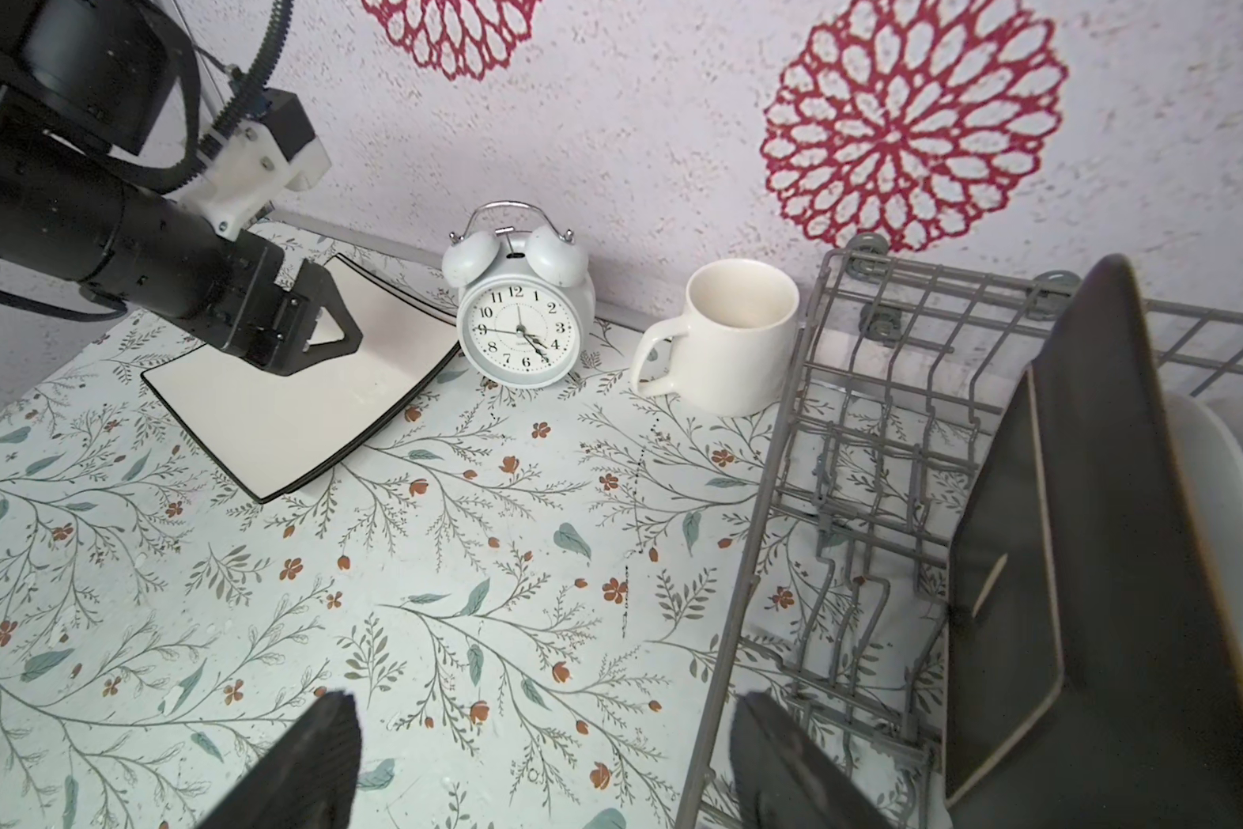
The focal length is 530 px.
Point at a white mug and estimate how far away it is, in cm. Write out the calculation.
Position in the image: (734, 358)
Opposite edges: (664, 320), (790, 350)
Span in the image = √((790 - 664)² + (350 - 320)²) = 130 px
Actual span ≈ 9.3 cm
Depth = focal length · actual span / span in the image = 530 · 9.3 / 130 = 37.9 cm
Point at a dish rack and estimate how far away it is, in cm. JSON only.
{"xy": [918, 342], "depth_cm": 42.5}
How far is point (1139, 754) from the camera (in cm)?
13.0
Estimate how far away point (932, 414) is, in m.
0.414
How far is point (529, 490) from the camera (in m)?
0.415
